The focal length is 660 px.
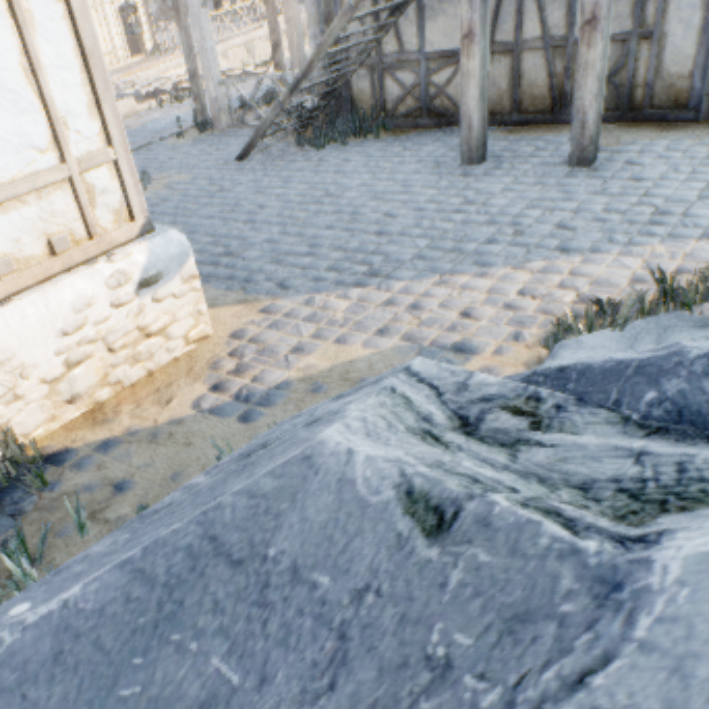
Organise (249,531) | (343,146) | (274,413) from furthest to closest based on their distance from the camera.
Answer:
(343,146)
(274,413)
(249,531)

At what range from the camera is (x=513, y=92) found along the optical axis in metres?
10.7

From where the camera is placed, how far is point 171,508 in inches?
87.4

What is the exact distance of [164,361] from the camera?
5.64 m

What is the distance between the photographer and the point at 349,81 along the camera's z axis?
12025mm

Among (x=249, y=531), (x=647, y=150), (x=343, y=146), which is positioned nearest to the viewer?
(x=249, y=531)

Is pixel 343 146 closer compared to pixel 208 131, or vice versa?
pixel 343 146

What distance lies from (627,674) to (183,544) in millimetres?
1114

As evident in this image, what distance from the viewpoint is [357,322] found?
232 inches

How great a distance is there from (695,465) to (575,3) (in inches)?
369

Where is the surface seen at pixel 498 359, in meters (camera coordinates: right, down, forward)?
(1.02, 0.08, 5.09)

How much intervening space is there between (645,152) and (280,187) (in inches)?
181

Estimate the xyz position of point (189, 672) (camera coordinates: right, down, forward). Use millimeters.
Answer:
(-436, 847, 1616)

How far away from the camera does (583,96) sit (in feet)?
27.4

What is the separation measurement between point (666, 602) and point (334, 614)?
0.71m

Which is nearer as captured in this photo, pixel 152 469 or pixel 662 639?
pixel 662 639

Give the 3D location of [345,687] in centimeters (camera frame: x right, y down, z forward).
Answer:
(-2, 79, 149)

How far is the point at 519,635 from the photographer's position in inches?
56.5

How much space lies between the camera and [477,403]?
7.75 feet

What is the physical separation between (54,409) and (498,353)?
3403 millimetres

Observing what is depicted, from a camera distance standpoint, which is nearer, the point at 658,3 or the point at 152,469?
the point at 152,469

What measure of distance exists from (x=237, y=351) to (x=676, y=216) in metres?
4.37

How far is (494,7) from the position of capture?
406 inches
